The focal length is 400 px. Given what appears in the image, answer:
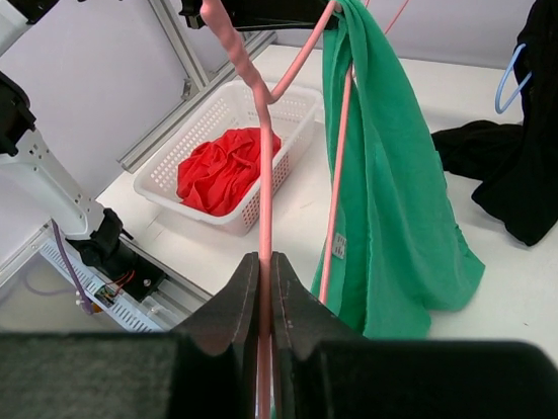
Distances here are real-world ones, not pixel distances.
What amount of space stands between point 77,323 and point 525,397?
818 mm

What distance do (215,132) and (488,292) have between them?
2.037 ft

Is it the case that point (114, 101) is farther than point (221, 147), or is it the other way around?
point (114, 101)

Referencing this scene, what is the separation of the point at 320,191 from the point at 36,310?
608 mm

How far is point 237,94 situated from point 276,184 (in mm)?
261

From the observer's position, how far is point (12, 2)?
327mm

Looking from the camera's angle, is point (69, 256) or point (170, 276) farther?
point (69, 256)

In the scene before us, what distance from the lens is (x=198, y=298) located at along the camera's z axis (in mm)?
678

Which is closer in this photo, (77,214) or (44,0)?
(44,0)

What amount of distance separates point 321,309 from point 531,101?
0.449 m

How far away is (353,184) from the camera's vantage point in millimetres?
304

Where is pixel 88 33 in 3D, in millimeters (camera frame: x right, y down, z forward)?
(-413, -381, 842)

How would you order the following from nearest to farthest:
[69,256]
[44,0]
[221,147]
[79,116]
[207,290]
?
1. [44,0]
2. [207,290]
3. [221,147]
4. [69,256]
5. [79,116]

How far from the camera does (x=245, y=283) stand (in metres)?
0.107

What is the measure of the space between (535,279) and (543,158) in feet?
0.546

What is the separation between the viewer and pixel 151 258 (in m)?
0.763

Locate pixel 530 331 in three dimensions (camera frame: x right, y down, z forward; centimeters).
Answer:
(32.3, 15.7, 51.1)

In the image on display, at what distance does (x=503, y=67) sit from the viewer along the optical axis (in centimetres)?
84.8

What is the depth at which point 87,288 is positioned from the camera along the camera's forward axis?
0.762 m

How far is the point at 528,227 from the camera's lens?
22.33 inches

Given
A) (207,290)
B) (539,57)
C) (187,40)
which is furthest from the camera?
(187,40)

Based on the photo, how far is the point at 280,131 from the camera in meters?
0.889

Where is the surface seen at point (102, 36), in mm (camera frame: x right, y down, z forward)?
(-393, -385, 867)
